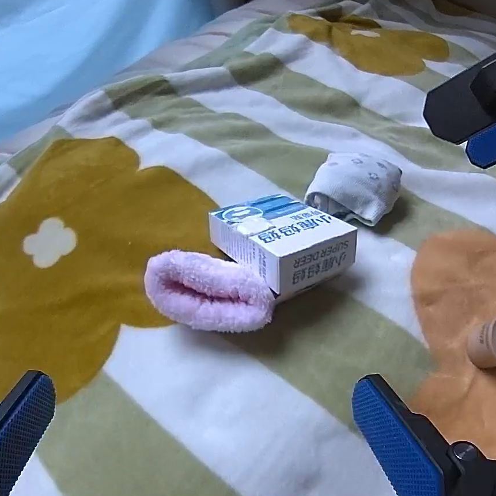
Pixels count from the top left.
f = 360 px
With respect to the image's vertical axis, is the little beige jar displaced down or up from the white-and-blue carton at (283, 251)? down
Does the pink fuzzy sock measure wider than 10 centimeters? No.
With the pink fuzzy sock as reference, answer right or left: where is the little beige jar in the image? right
Which way across the photo must the white-and-blue carton at (283, 251) be dragged so that it reaches the little beige jar? Answer right or left. right
